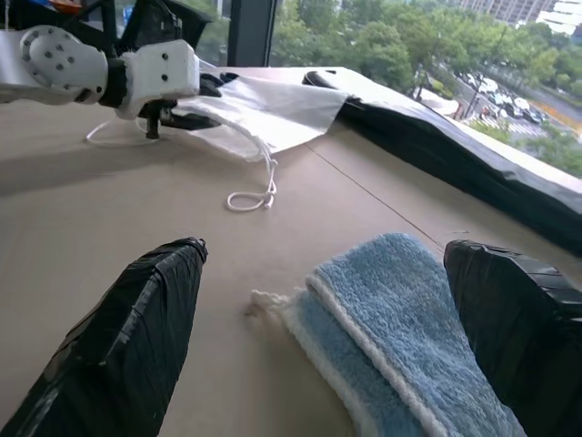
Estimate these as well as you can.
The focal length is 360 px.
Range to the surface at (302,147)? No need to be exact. around 47 centimetres
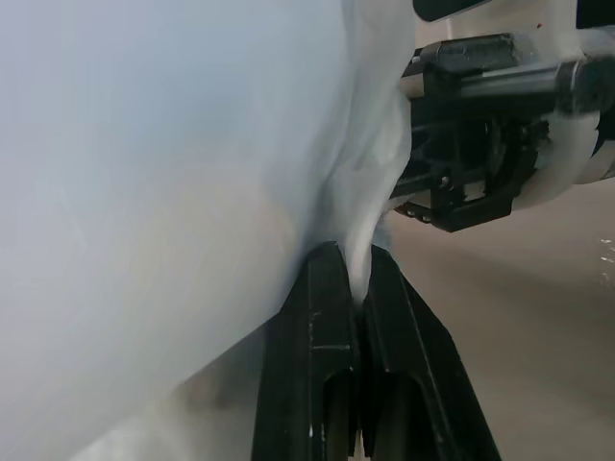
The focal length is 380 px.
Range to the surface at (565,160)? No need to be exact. around 12 centimetres
